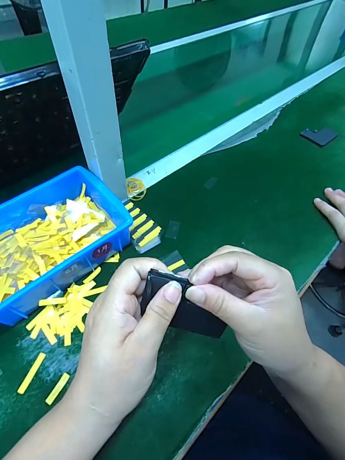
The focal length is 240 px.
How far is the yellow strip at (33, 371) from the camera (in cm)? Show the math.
Endpoints: (43, 353), (19, 394)
Real size ≈ 5.3 cm
Size in the image = √((43 − 19)² + (394 − 353)²) = 48 px
Depth = focal length × real size / size in the image = 240 × 5.3 / 48 = 26.5 cm
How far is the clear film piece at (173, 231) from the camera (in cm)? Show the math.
Endpoints: (174, 221), (170, 238)
Real size ≈ 2.9 cm
Size in the image = √((174 − 170)² + (238 − 221)²) = 17 px
Depth = focal length × real size / size in the image = 240 × 2.9 / 17 = 40.9 cm
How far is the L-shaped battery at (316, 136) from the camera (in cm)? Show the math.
Endpoints: (299, 135), (337, 133)
Real size ≈ 8.8 cm
Size in the image = √((337 − 299)² + (135 − 133)²) = 38 px
Depth = focal length × real size / size in the image = 240 × 8.8 / 38 = 55.6 cm
